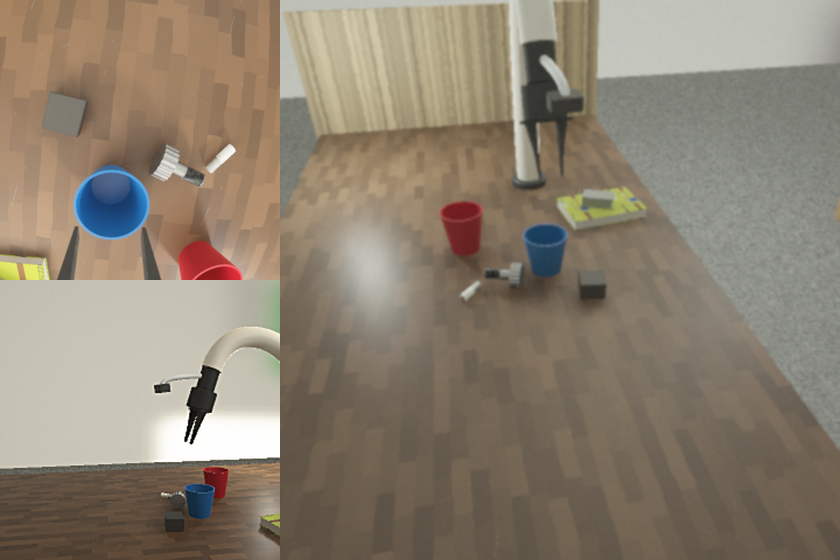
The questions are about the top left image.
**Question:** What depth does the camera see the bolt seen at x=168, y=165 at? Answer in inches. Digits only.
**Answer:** 12.7

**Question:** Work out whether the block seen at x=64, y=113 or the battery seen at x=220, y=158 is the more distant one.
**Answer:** battery

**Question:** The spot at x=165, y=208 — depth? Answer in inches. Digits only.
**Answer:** 15.0

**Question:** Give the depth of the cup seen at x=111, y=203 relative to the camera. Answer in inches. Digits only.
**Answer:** 14.4

